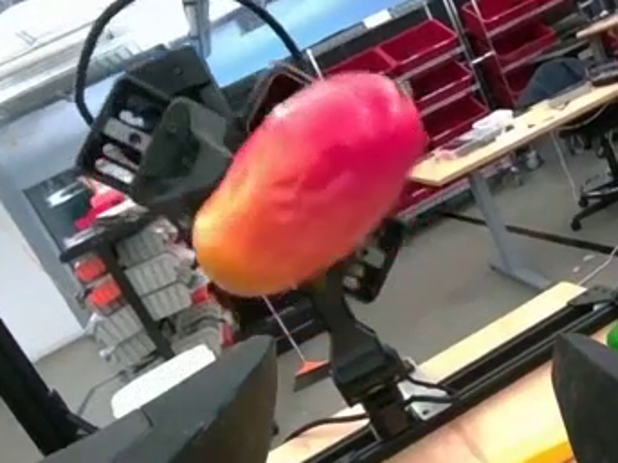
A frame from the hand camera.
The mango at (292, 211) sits 12.0 centimeters from the gripper's fingertips.
